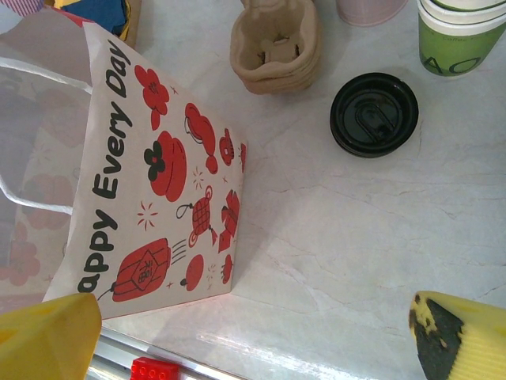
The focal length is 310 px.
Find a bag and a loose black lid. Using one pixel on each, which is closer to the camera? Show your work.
Bag: pixel (150, 182), depth ~ 23.3 cm
Loose black lid: pixel (373, 115), depth ~ 35.3 cm
Depths: 23.3 < 35.3
Answer: bag
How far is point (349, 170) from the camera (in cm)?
37.8
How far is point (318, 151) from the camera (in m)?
0.40
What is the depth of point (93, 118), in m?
0.18
